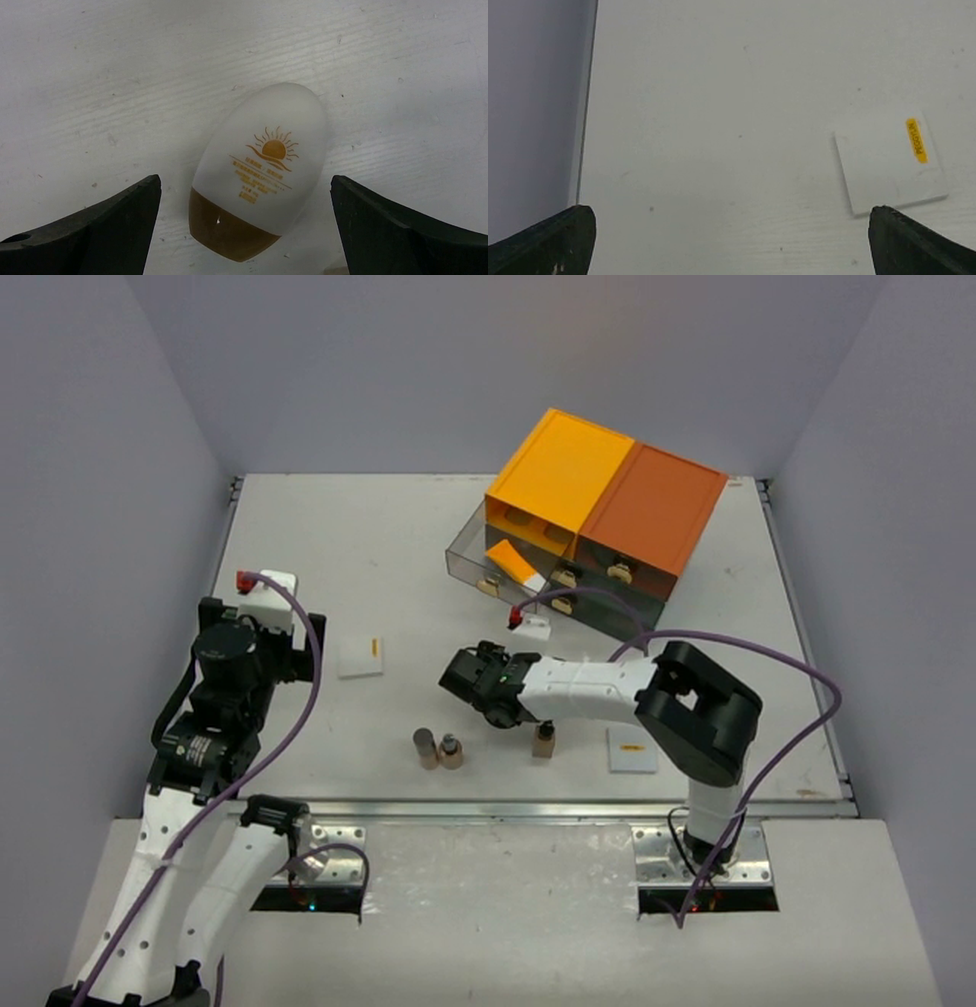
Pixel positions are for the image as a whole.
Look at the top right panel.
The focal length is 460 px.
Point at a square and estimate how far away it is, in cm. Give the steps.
Location: (890, 159)
Edge pixels: (841, 170), (936, 148)
Size in pixels = √((936 - 841)² + (170 - 148)²) = 98 px
True size ≈ 7.6 cm
Distance from the camera = focal length × true size / size in pixels = 460 × 7.6 / 98 = 35.7 cm
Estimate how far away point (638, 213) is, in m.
0.43
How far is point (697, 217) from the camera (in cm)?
41.3
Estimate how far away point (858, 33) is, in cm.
42.2
